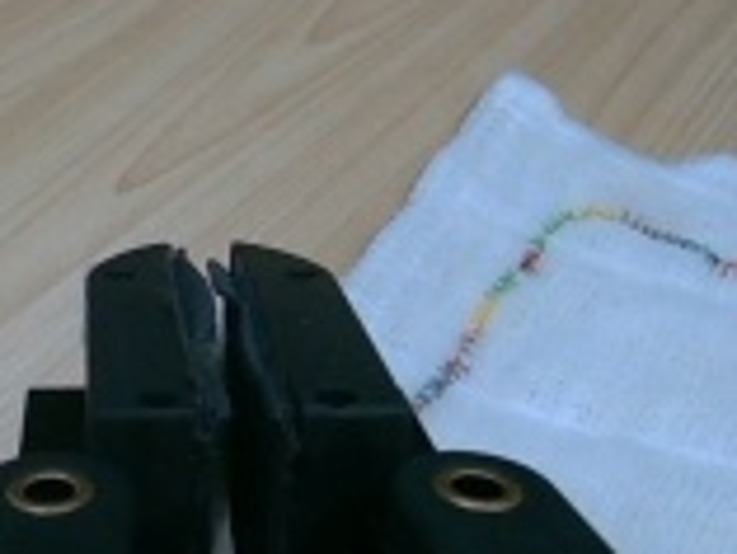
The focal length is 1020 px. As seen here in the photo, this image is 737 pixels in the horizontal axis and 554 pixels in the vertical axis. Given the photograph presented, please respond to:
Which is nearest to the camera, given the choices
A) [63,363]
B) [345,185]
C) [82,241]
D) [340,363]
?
[340,363]

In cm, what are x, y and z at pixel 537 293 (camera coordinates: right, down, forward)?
(3.5, 0.4, 23.9)

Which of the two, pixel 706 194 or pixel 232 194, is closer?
pixel 232 194

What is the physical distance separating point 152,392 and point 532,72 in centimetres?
22.3

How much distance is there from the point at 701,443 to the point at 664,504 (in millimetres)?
18

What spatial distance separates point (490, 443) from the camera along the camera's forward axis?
0.210 meters

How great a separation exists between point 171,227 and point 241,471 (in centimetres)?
14.3

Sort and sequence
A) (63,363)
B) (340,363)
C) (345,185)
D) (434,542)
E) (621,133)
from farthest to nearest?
(621,133), (345,185), (63,363), (340,363), (434,542)

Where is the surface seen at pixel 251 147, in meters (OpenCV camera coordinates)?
(-0.030, -0.032, 0.255)

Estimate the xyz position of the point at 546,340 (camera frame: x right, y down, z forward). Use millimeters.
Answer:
(36, 14, 231)

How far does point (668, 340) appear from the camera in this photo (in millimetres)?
237

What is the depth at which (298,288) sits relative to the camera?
10.7cm

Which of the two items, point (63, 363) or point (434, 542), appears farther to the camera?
point (63, 363)

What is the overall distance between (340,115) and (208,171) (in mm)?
40

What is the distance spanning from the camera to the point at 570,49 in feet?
0.986

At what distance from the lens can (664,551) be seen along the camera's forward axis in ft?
0.661

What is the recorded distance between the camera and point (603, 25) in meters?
0.309

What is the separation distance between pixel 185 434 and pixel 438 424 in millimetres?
131

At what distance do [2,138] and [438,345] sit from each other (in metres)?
0.116

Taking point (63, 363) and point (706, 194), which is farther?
point (706, 194)

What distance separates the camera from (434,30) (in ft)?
0.975

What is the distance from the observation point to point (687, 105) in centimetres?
29.2

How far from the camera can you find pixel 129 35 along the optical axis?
10.85 inches
